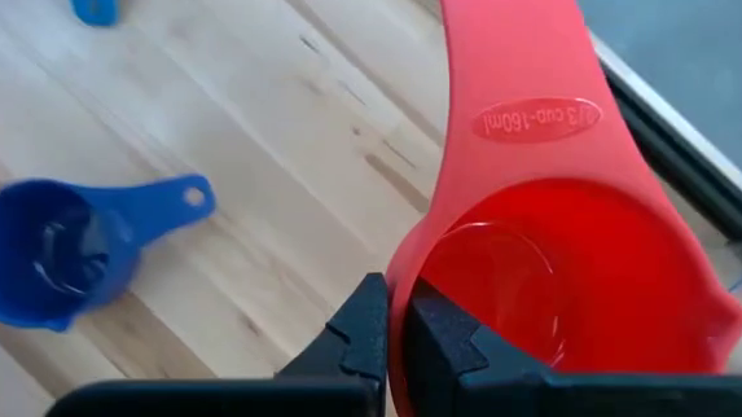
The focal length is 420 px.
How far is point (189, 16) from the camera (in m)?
0.302
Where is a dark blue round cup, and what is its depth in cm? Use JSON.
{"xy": [56, 237], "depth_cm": 28.8}
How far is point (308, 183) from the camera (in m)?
0.296
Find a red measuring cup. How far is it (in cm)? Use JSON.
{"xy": [550, 241], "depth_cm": 12.7}
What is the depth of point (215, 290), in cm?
29.1
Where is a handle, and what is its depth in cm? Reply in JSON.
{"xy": [157, 206], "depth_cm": 24.5}
